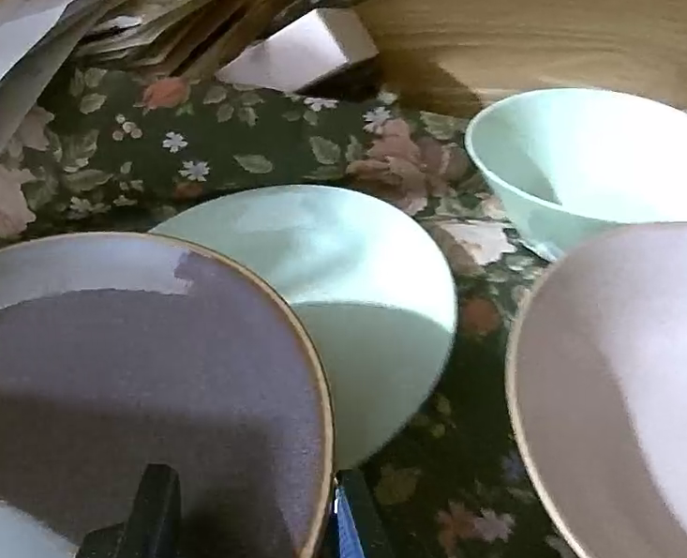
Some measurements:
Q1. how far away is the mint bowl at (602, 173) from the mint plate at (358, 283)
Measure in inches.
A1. 6.3 in

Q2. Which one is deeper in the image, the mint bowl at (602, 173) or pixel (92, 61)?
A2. The mint bowl at (602, 173)

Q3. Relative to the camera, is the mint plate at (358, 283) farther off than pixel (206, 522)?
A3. Yes

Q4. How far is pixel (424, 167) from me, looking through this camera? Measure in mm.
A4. 309 mm

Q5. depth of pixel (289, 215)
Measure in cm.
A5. 30.3 cm

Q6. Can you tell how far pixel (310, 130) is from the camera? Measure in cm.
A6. 28.7 cm

